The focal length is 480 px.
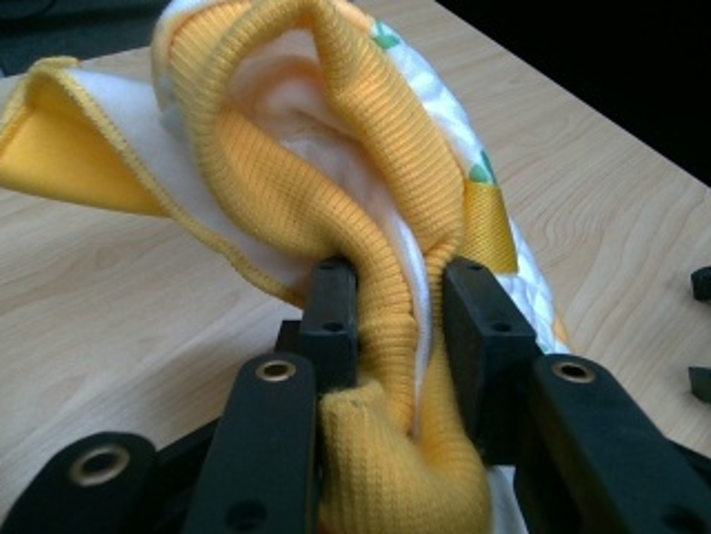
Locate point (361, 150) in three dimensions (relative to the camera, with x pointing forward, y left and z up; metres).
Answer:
(0.103, -0.001, 0.025)

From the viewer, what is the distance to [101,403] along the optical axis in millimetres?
213

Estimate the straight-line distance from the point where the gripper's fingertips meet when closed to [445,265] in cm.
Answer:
1.8

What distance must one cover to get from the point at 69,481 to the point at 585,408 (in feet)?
0.207

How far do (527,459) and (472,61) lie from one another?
0.447 m

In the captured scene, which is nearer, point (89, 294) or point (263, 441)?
point (263, 441)

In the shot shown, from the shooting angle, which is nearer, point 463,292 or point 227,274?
point 463,292

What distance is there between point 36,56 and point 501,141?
4.883ft

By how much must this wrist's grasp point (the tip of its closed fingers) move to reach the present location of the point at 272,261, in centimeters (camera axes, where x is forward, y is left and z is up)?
(0.3, 2.8, 0.9)

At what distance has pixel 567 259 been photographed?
0.320m

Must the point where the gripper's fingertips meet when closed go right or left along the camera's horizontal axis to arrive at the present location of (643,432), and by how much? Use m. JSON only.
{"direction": "right", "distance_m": 0.027}

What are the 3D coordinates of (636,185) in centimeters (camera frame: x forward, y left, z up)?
(38.4, -22.3, 6.4)

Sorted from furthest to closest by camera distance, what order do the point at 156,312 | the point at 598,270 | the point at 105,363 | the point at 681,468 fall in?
the point at 598,270, the point at 156,312, the point at 105,363, the point at 681,468

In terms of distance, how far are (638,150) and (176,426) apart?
1.371ft

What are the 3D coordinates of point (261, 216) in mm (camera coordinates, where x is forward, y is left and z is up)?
(101, 20, 11)

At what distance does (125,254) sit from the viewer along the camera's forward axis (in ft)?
0.854

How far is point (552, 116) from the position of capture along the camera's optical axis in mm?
422

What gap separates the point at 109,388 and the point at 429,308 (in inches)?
7.10

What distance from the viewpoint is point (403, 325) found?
0.308 ft

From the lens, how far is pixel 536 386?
0.070 meters

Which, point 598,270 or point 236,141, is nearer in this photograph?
point 236,141

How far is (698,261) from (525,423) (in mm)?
346

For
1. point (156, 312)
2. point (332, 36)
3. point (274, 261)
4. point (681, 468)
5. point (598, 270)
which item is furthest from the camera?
point (598, 270)

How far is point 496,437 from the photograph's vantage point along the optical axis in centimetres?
8.0

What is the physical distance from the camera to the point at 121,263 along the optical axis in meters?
0.257

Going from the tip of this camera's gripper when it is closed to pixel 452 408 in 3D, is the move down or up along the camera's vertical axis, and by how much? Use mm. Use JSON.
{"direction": "down", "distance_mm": 18}

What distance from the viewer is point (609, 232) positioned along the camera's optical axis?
0.344 m
